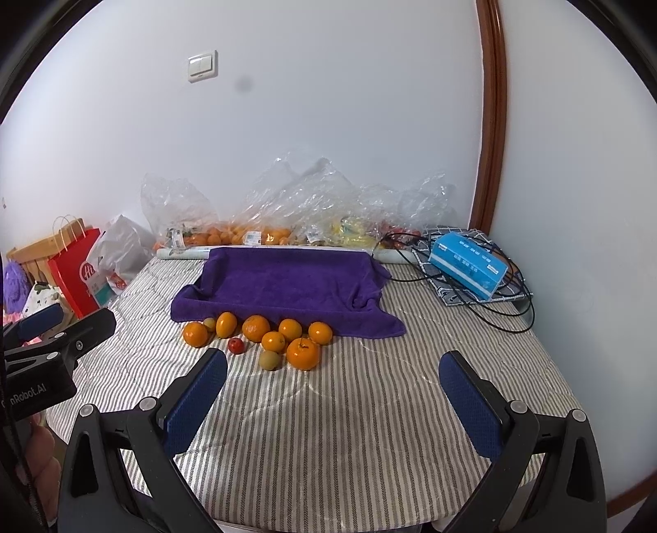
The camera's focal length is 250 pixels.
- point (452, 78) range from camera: 46.9 cm
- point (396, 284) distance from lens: 50.3 cm
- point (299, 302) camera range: 44.6 cm
